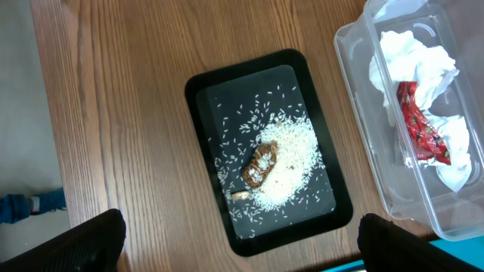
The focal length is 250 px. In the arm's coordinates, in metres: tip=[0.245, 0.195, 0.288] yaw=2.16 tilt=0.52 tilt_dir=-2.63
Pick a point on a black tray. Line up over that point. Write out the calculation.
Black tray: pixel (222, 89)
Spot straight below the gripper: (233, 170)
Error right in the picture ≈ -0.020 m
Error up in the picture ≈ 0.130 m
Picture right, in the arm's axes = (cos(yaw), sin(yaw)) = (cos(2.16), sin(2.16)) = (-0.556, 0.831)
Picture up, in the arm's axes = (-sin(yaw), cos(yaw)) = (-0.831, -0.556)
Move = error right × picture right + error up × picture up = -0.020 × (-0.556, 0.831) + 0.130 × (-0.831, -0.556) = (-0.097, -0.089) m
New position = tip + move = (0.245, 0.195) + (-0.097, -0.089) = (0.148, 0.106) m
Length of the move = √((-0.097)² + (-0.089)²) = 0.132 m
Lined up already (within 0.02 m)? 0.132 ≥ 0.02, so no
